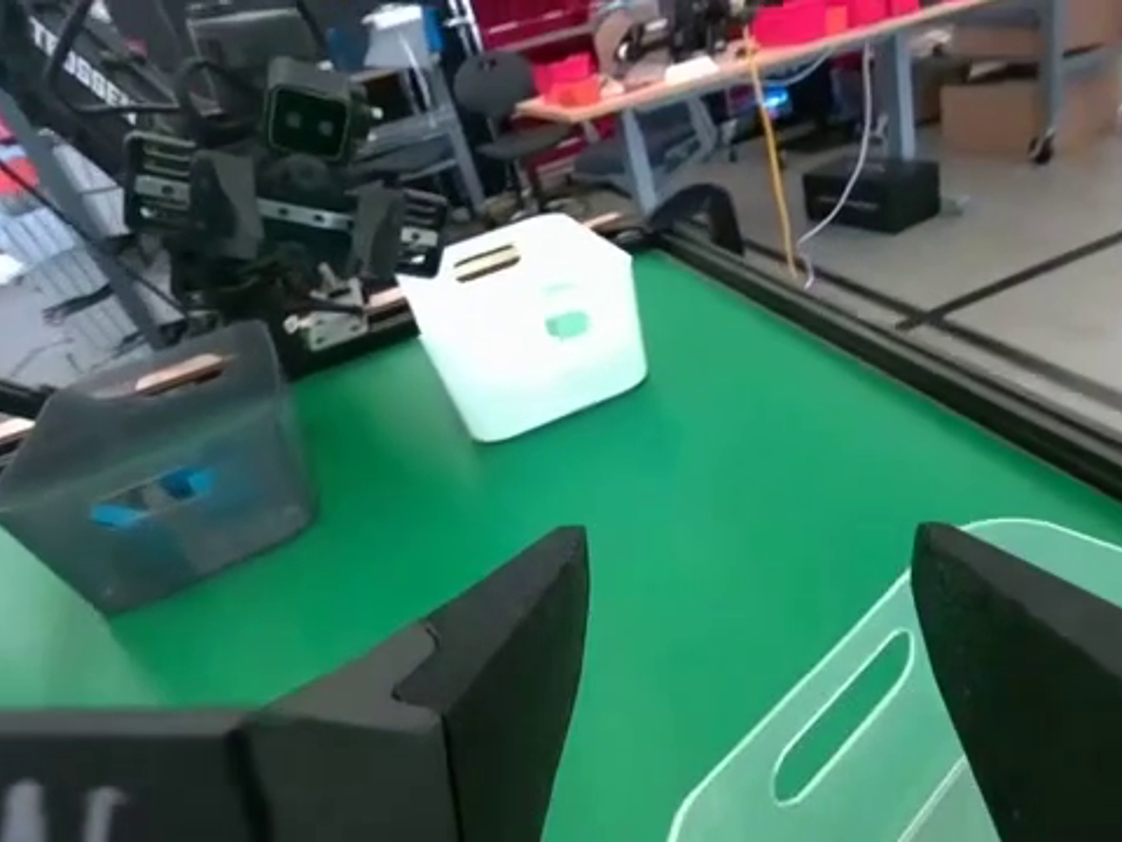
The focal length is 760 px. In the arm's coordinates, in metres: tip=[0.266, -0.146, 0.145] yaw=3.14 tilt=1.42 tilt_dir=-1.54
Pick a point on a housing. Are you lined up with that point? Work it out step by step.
Housing: at (64, 784)
Spot straight below the gripper: below the picture
Offset right in the picture ≈ -0.031 m
Offset up in the picture ≈ -0.063 m, after correcting for the viewing angle (in raw pixels, the point is above the landing spot)
Picture right, in the arm's axes = (cos(yaw), sin(yaw)) = (cos(3.14), sin(3.14)) = (-1.000, 0.002)
Picture up, in the arm's axes = (-sin(yaw), cos(yaw)) = (-0.002, -1.000)
Move = offset right × picture right + offset up × picture up = -0.031 × (-1.000, 0.002) + (-0.063) × (-0.002, -1.000) = (0.031, 0.063) m
New position = tip + move = (0.266, -0.146) + (0.031, 0.063) = (0.297, -0.083) m
Distance to move = √(0.031² + 0.063²) = 0.070 m
Lined up (within 0.02 m)? 0.070 ≥ 0.02, so no
